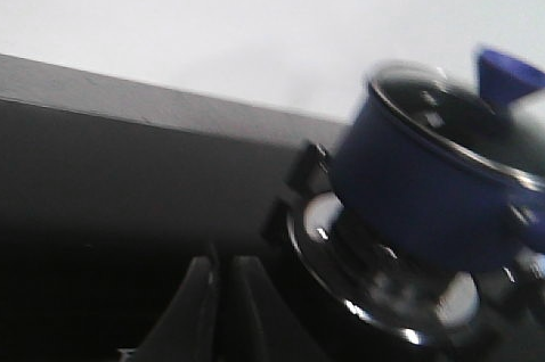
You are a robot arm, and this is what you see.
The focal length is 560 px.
Where does the purple lid knob sit laterally compared with the fingertips? Give it in inches.

Right 7.2 in.

would 4 in of forward travel leave the gripper short of the purple lid knob
Answer yes or no.

Yes.

